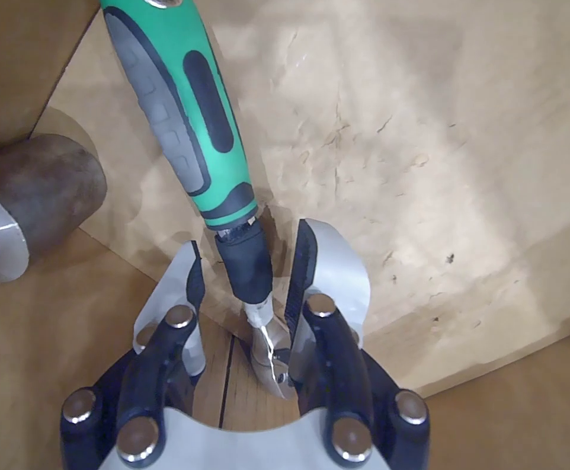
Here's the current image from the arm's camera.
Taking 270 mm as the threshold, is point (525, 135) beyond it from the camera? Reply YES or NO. NO.
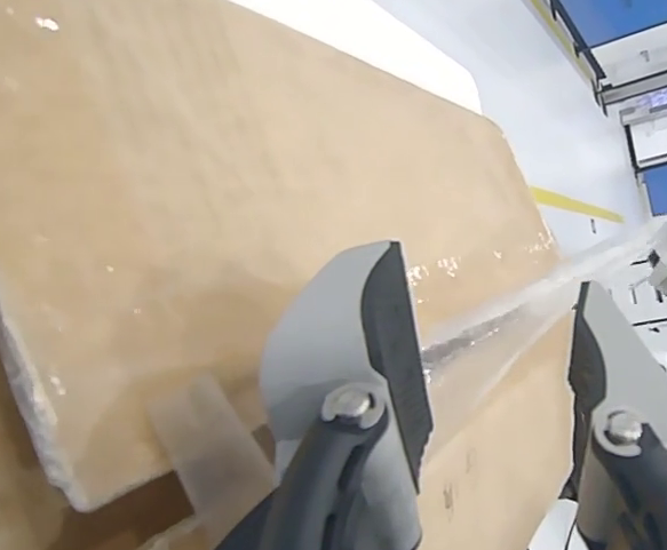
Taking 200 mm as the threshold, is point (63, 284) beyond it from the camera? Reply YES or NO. NO.
